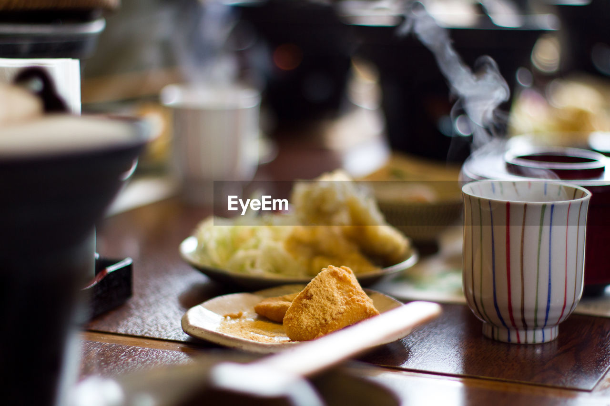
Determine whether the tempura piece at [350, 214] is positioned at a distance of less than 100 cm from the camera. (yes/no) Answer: Yes.
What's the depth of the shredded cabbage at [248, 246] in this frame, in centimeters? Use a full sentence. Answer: From the viewpoint of this photo, the shredded cabbage at [248, 246] is 64.5 cm away.
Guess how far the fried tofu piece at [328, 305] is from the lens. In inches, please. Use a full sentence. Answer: Along the camera's viewing axis, the fried tofu piece at [328, 305] is 21.0 in out.
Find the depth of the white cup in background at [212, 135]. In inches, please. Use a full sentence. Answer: The distance from the camera to the white cup in background at [212, 135] is 35.0 in.
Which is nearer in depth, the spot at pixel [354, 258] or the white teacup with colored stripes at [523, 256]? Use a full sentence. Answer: The nearer to the camera, of the spot at pixel [354, 258] and the white teacup with colored stripes at [523, 256], is the white teacup with colored stripes at [523, 256].
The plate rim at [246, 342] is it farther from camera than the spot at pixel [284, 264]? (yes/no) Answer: No.
